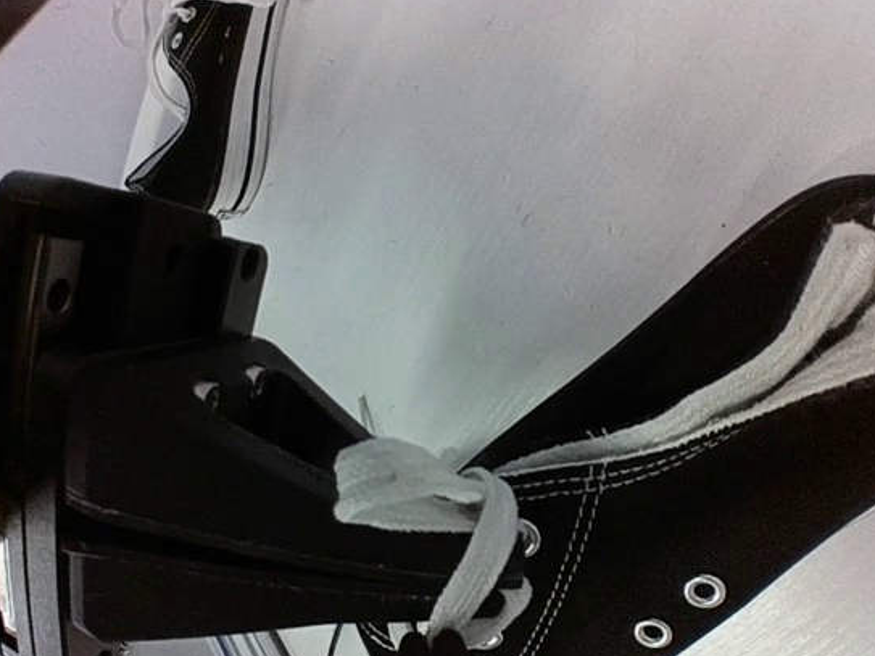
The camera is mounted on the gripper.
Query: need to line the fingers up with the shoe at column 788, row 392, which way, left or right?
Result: For the shoe at column 788, row 392, it's right.
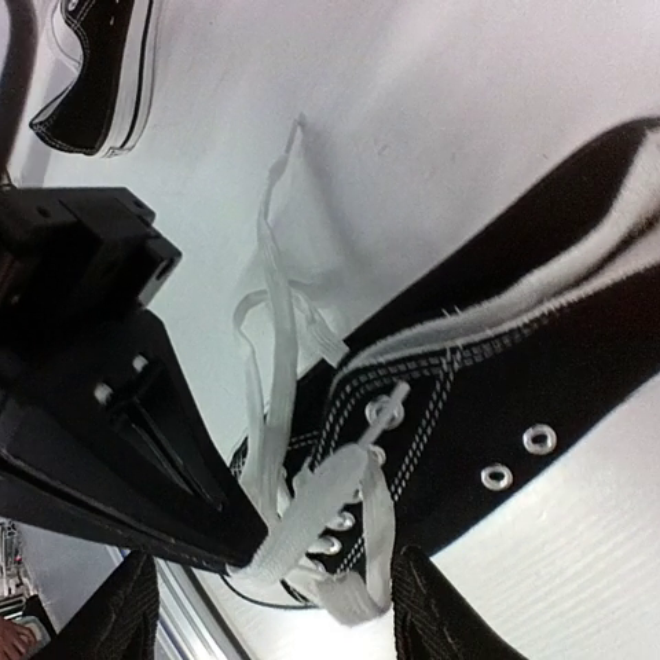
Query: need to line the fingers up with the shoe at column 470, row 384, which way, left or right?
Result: For the shoe at column 470, row 384, it's right.
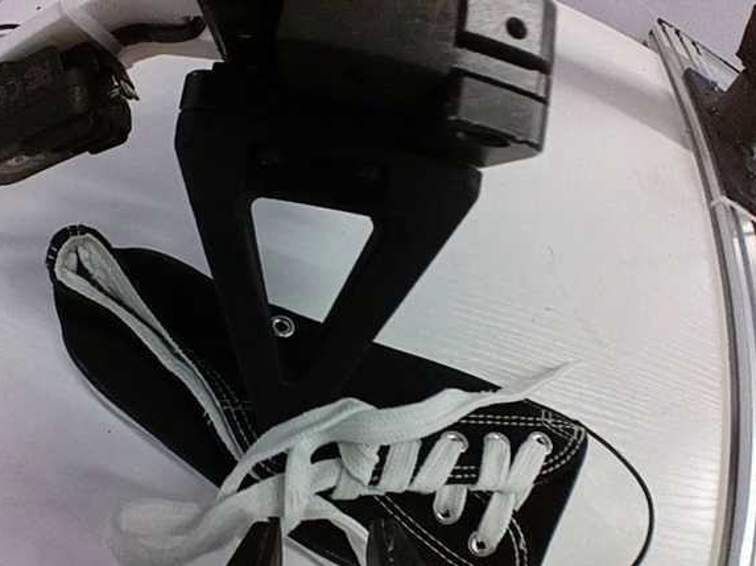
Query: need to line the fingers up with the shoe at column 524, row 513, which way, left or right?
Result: For the shoe at column 524, row 513, it's right.
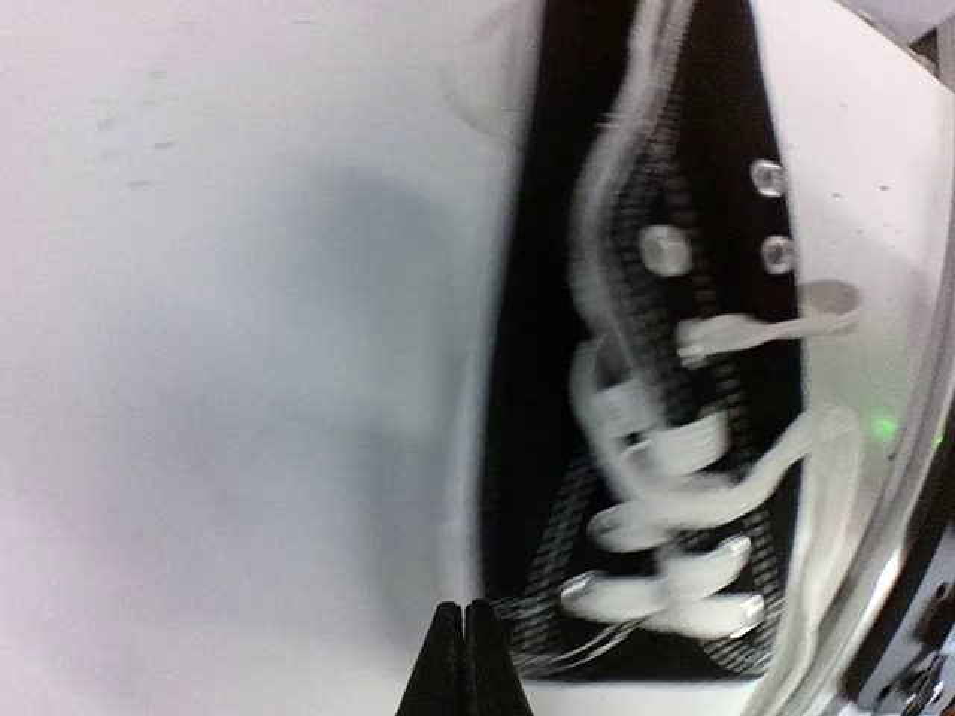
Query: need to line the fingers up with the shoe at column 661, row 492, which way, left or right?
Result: For the shoe at column 661, row 492, it's right.
